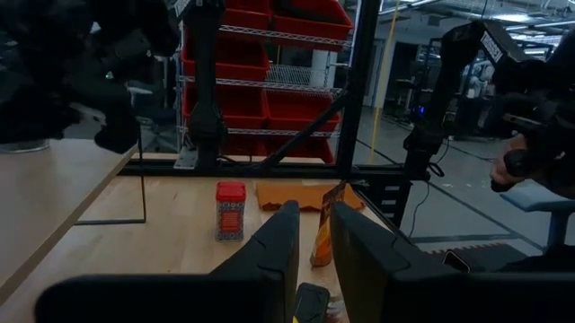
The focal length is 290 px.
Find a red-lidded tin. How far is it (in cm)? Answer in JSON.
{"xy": [230, 191], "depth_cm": 46.1}
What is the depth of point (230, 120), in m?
2.02
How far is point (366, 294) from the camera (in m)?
0.07
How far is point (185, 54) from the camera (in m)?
1.78
